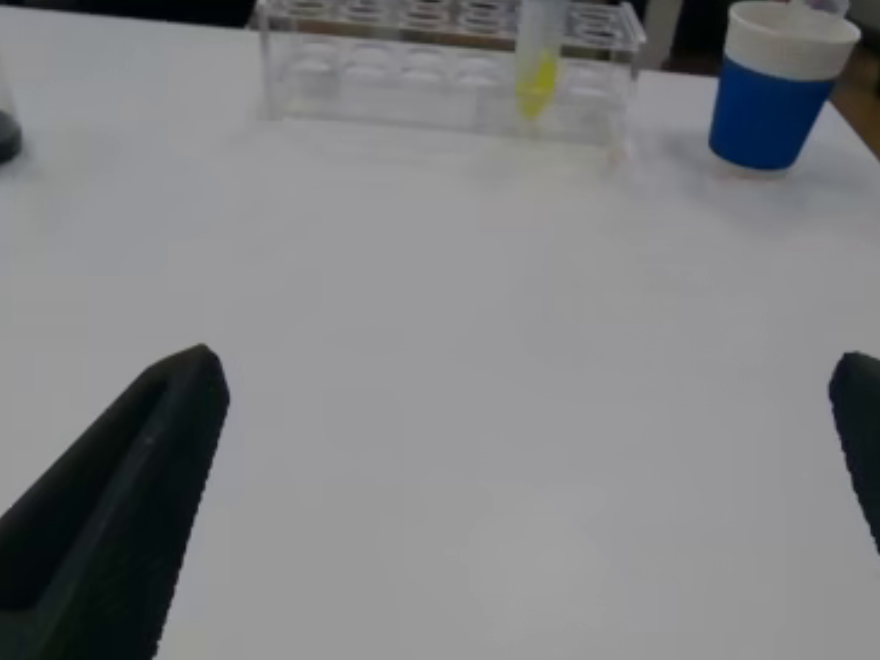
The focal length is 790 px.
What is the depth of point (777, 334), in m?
0.39
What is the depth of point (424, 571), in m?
0.27
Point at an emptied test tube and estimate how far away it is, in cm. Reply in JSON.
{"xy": [537, 3], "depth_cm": 47.0}
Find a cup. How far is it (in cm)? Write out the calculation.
Position in the image: (791, 42)
Edges: (721, 79), (826, 96)
Size in the image = √((826 - 721)² + (96 - 79)²) = 106 px
Physical size ≈ 6.3 cm
Depth = focal length × physical size / size in the image = 790 × 6.3 / 106 = 47.0 cm
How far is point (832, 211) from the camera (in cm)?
48.8
